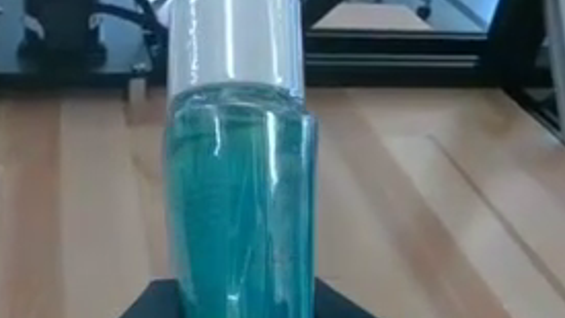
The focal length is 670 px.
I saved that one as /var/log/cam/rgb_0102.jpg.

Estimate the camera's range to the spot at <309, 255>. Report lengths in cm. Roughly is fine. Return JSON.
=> {"result_cm": 10}
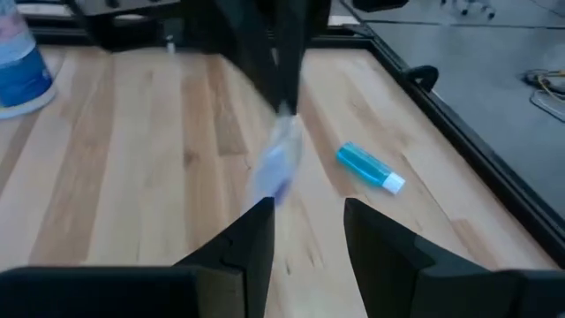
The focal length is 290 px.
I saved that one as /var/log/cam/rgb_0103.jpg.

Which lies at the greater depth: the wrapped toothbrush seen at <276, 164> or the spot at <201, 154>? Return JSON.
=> {"result": "spot at <201, 154>"}
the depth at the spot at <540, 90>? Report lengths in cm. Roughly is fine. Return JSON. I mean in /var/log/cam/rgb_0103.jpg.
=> {"result_cm": 264}
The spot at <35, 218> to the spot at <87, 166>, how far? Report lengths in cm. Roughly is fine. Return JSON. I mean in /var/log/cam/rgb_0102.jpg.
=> {"result_cm": 6}
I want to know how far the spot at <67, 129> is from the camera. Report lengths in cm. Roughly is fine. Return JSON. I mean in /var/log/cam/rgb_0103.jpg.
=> {"result_cm": 36}
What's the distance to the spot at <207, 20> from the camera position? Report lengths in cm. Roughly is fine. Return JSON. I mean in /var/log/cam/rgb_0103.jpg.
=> {"result_cm": 14}
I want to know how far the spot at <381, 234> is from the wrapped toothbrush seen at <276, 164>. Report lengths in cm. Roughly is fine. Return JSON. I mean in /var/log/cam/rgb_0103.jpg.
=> {"result_cm": 5}
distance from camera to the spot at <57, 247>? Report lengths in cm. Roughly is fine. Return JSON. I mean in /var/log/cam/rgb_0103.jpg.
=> {"result_cm": 26}
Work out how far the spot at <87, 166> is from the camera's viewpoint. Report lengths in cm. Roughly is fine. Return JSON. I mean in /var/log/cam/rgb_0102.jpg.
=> {"result_cm": 40}
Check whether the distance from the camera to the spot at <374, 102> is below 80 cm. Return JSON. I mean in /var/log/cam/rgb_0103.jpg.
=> {"result": true}
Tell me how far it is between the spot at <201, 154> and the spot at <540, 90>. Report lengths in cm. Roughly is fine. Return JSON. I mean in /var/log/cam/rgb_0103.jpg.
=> {"result_cm": 344}
